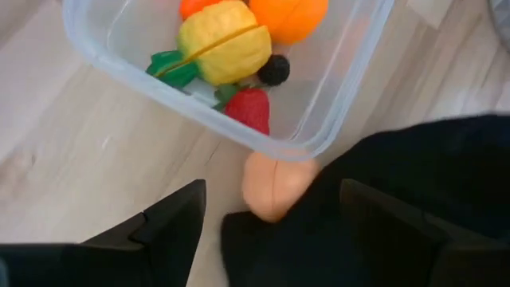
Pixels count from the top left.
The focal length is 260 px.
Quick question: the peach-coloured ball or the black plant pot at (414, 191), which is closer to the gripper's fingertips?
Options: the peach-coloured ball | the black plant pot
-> the peach-coloured ball
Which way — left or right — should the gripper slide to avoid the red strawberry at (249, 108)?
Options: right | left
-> right
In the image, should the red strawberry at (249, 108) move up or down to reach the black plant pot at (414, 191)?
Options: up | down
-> down
